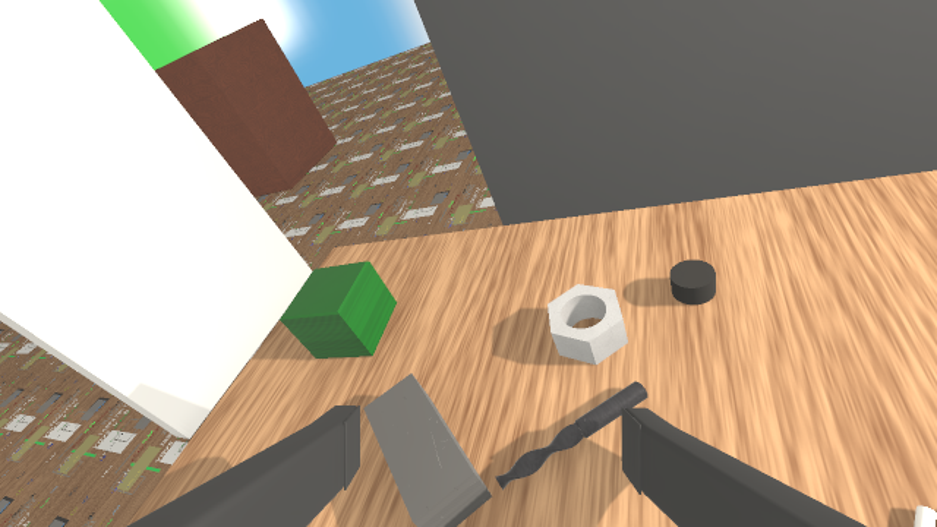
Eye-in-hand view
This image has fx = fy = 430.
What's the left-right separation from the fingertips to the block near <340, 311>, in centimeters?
My estimate is 7.9 centimeters to the left.
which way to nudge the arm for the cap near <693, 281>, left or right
From what I can see, right.
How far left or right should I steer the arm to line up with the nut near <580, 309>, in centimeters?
4.6 centimeters to the right, roughly.
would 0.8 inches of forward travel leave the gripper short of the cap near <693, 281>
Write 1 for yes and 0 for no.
1
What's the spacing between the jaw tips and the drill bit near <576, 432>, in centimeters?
About 3.8 centimeters.
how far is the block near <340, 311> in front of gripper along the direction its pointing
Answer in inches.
2.9 inches more.
